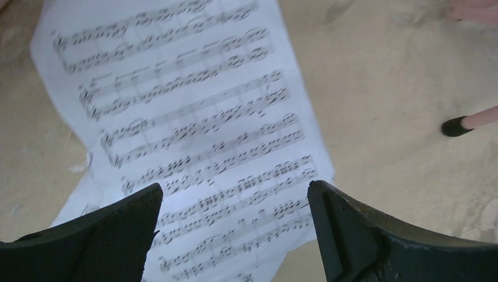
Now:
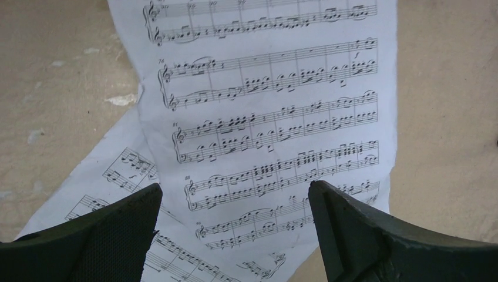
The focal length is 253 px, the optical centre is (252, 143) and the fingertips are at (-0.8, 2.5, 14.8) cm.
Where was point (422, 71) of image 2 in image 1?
[339, 85]
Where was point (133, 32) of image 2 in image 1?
[75, 114]
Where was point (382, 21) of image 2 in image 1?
[281, 55]
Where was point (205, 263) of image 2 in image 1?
out of view
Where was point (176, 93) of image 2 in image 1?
[119, 153]
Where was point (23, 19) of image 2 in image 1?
out of view
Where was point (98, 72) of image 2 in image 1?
[57, 150]
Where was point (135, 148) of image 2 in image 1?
[94, 204]
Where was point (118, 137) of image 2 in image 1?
[80, 197]
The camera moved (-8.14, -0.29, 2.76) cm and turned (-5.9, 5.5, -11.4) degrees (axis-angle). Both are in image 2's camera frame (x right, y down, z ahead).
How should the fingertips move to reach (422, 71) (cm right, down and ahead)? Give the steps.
Match in image 1: (339, 85)
Lens distortion: small
Corrected for the turn = (339, 85) rotated by (5.9, -5.5, 11.4) degrees = (327, 75)
Disparity in x = 327 - 422 = -95 px
Pixels from centre = 327 - 252 = 75 px
Depth = (focal length * move right - pixels from centre * move ahead) / disparity = (253 * (-8.14) - 75 * 2.76) / (-95) = (-2059.42 - 207) / (-95) = -2266.42 / (-95) = 23.9 cm
Right of the camera ≈ 16.3 cm
Down from the camera ≈ -6.9 cm
Offset = (right, down, depth) - fingertips = (16.3, -6.9, 23.9) - (-0.8, 2.5, 14.8) = (17.1, -9.4, 9.1) cm
Would the fingertips close on that exact spot? no
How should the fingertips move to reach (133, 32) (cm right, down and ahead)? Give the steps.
Match in image 1: (75, 114)
Lens distortion: small
Corrected for the turn = (75, 114) rotated by (5.9, -5.5, 11.4) degrees = (44, 43)
Disparity in x = 44 - 133 = -89 px
Pixels from centre = 44 - 252 = -208 px
Depth = (focal length * move right - pixels from centre * move ahead) / disparity = (253 * (-8.14) - (-208) * 2.76) / (-89) = (-2059.42 - (-574.08)) / (-89) = -1485.34 / (-89) = 16.7 cm
Right of the camera ≈ -8.0 cm
Down from the camera ≈ -7.4 cm
Offset = (right, down, depth) - fingertips = (-8.0, -7.4, 16.7) - (-0.8, 2.5, 14.8) = (-7.2, -9.9, 1.9) cm
Would the fingertips close on that exact spot? no
